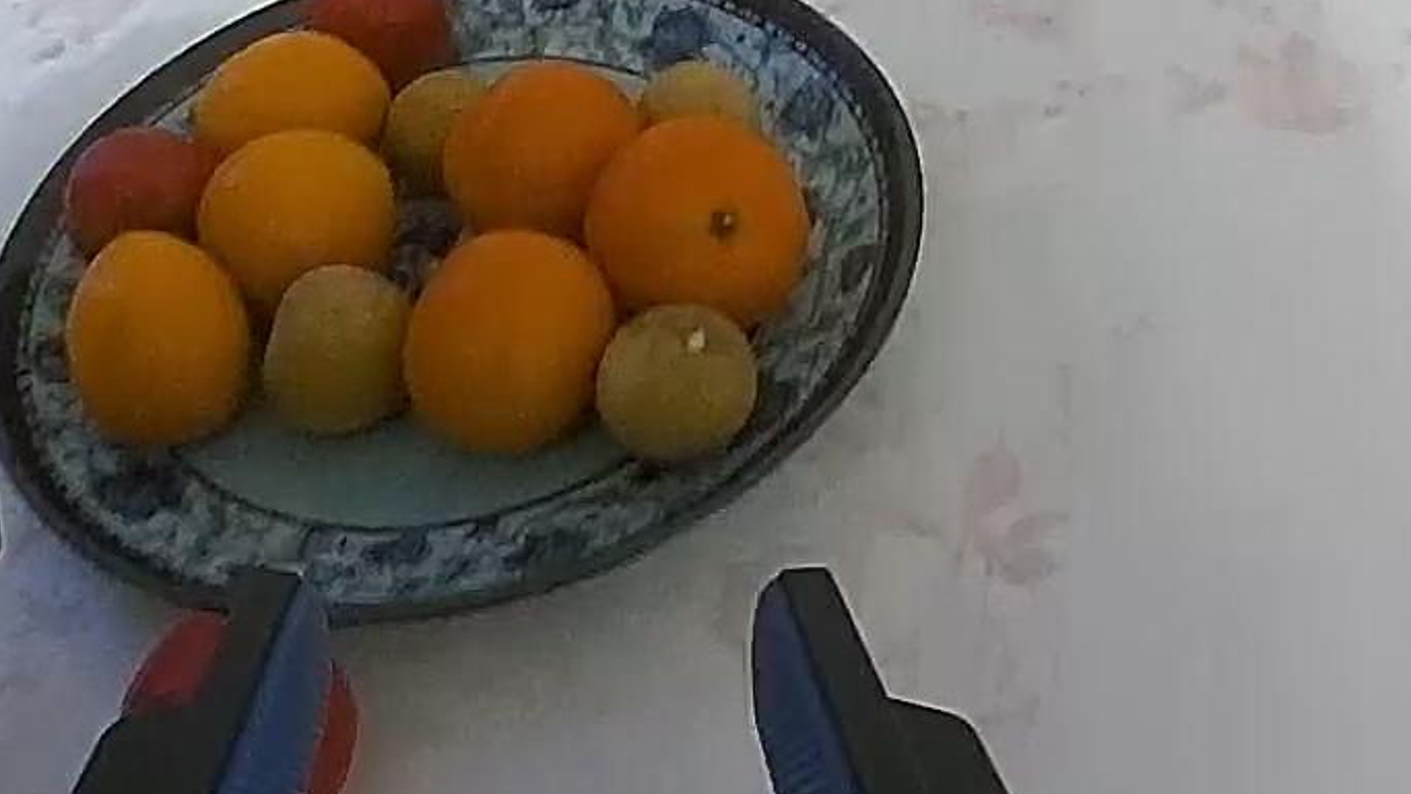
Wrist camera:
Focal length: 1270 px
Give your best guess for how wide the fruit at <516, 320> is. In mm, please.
I'd say 29 mm.

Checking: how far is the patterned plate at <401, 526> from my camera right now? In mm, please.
194 mm from the camera.

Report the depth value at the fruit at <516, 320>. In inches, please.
Around 7.4 in.

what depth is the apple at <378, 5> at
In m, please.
Maybe 0.256 m.

